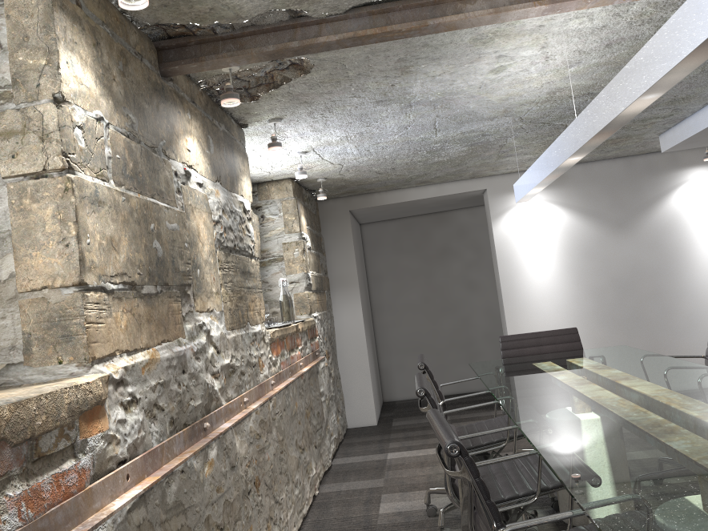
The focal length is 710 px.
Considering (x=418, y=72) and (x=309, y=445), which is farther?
(x=309, y=445)

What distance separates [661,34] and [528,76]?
1770 millimetres

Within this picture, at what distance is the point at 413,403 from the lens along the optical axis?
7.64 metres

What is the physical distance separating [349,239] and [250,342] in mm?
3510

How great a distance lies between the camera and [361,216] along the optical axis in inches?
289

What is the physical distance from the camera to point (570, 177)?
6.54 metres

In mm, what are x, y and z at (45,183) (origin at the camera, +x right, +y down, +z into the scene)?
(-736, -195, 1670)

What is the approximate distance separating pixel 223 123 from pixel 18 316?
179cm

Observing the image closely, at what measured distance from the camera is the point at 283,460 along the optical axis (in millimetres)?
3627

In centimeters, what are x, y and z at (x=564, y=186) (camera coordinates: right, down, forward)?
(192, -73, 654)

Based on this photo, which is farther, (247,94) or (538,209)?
(538,209)

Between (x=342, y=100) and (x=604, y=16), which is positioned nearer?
(x=604, y=16)

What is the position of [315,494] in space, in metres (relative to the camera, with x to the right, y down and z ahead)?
(-0.24, 1.42, 4.44)

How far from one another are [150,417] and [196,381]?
42 centimetres

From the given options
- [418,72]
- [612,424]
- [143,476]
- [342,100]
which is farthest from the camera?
[342,100]

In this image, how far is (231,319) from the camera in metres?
2.97

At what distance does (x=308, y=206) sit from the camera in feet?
19.6

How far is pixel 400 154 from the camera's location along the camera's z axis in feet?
16.5

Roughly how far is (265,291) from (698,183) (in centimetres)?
403

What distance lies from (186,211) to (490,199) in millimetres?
4477

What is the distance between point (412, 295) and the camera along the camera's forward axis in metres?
7.97

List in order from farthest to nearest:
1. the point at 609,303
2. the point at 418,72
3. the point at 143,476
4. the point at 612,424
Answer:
the point at 609,303 → the point at 418,72 → the point at 612,424 → the point at 143,476

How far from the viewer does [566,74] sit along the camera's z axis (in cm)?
355
